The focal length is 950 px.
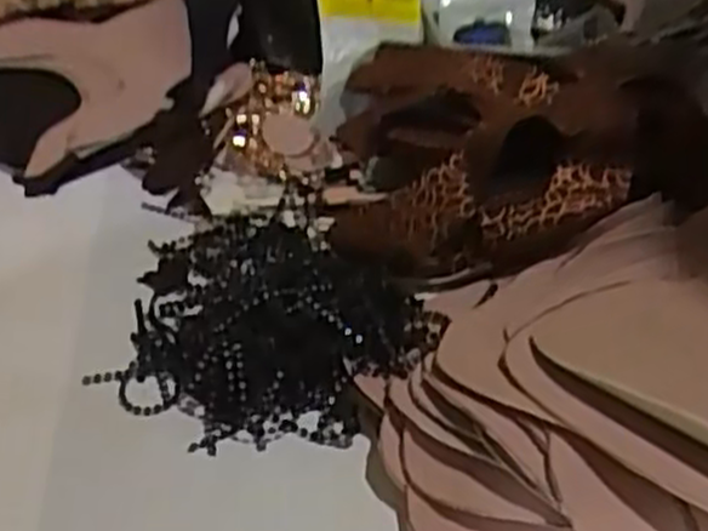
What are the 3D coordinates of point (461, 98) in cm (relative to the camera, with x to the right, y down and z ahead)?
(6.1, -9.5, 56.6)

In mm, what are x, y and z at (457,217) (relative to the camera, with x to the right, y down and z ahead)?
(56, -26, 535)

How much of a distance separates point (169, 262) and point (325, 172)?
0.398ft

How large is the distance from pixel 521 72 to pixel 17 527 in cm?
39.2

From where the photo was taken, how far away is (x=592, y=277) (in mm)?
488

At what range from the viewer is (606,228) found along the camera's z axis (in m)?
0.521

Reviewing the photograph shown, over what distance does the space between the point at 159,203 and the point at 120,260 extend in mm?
72

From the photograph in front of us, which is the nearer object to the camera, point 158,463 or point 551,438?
point 551,438

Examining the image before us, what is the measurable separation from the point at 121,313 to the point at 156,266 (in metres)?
0.047

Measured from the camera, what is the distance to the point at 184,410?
0.475 metres

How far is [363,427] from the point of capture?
47.0cm

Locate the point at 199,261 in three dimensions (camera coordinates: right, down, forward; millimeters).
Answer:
(-93, -3, 567)

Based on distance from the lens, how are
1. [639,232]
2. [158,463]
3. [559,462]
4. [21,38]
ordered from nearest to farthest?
[559,462] < [158,463] < [639,232] < [21,38]

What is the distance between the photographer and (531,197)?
0.531 meters

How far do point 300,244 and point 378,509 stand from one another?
7.58 inches

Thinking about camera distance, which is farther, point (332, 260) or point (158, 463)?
point (332, 260)

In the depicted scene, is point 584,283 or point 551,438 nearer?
point 551,438

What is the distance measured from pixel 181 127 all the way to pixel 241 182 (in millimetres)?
69

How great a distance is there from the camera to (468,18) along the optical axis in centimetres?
72.6

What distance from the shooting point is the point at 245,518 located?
0.431m

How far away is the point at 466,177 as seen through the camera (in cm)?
54.3

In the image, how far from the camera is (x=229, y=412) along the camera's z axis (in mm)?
466

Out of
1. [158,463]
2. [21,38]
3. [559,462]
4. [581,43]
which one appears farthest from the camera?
[21,38]
